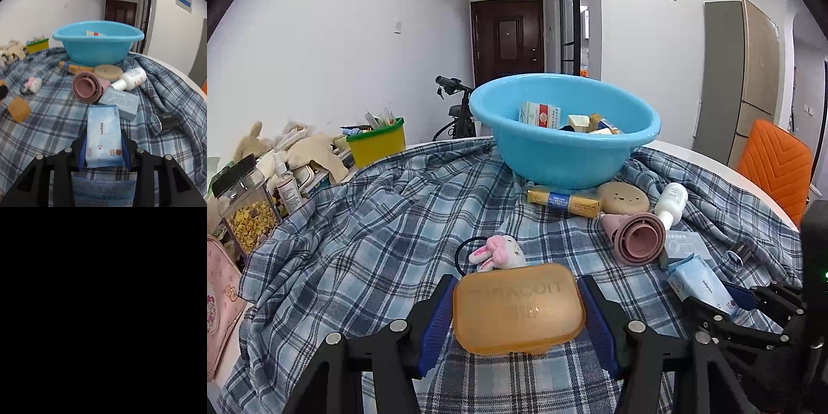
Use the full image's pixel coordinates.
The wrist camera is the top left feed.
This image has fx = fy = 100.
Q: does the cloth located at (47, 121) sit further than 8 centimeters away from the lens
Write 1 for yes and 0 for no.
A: 1
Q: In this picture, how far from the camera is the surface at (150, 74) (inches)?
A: 10.0 inches.
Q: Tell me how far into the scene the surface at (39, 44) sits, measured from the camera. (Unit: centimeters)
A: 39.1 centimeters.
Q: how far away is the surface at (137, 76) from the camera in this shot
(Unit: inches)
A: 7.6 inches.
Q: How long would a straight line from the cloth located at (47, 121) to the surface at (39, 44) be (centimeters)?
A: 52.3 centimeters.
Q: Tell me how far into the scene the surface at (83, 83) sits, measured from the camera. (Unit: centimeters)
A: 16.7 centimeters.
